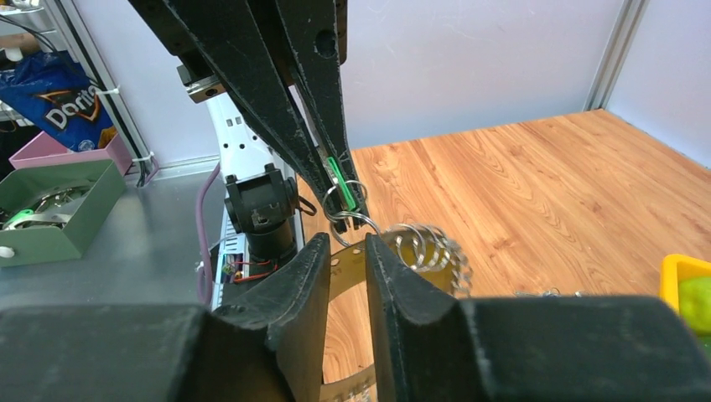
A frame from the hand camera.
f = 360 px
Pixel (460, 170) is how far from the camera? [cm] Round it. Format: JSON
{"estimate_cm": 67}

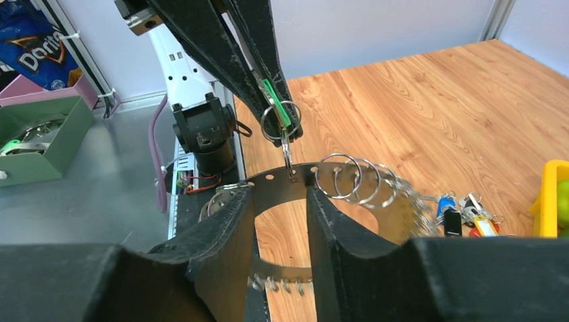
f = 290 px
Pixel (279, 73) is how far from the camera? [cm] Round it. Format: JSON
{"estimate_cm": 12}

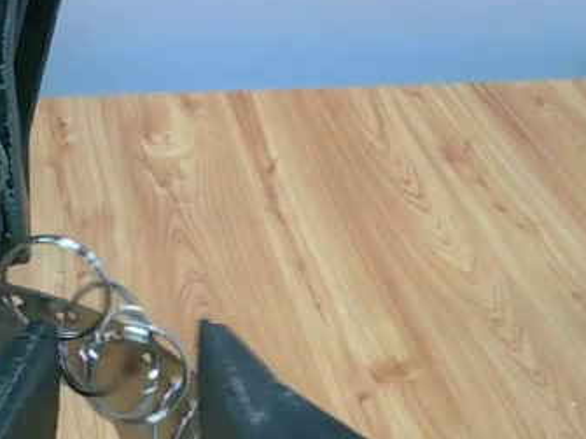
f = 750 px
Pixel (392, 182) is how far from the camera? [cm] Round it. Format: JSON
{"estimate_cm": 67}

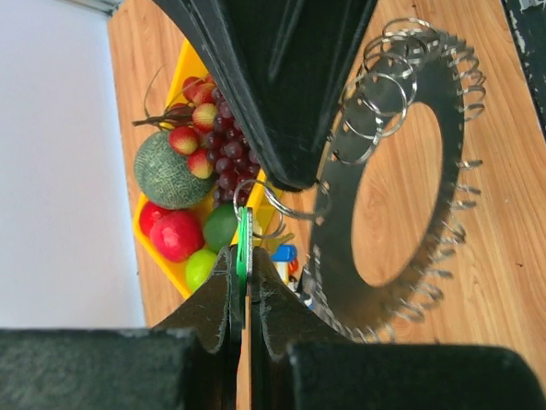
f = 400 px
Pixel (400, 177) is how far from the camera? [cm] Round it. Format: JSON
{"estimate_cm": 42}

